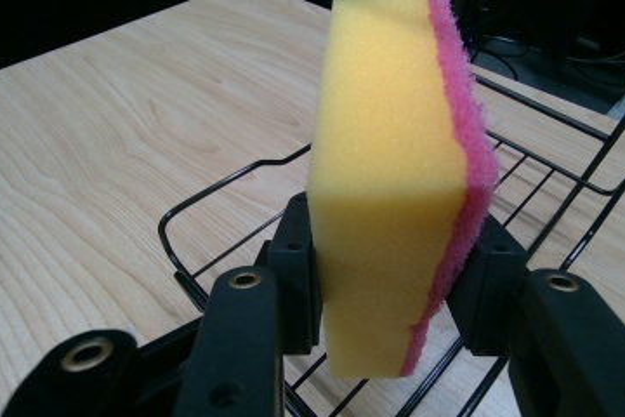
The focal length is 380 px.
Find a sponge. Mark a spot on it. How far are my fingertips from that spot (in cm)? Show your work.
Where the fingertips would meet: at (379, 230), depth ≈ 11.2 cm
Sponge: at (400, 183), depth ≈ 6.3 cm
Forward = object depth − fingertip depth = 6.3 − 11.2 = -4.9 cm
Right of the fingertips ≈ 0.0 cm
Down from the fingertips ≈ -1.1 cm
Total distance = √(forward² + right² + down²) = √((-4.9)² + 0.0² + (-1.1)²) = 5.0 cm
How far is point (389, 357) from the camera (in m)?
0.103
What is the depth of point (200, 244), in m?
0.229
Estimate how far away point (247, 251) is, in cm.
22.7
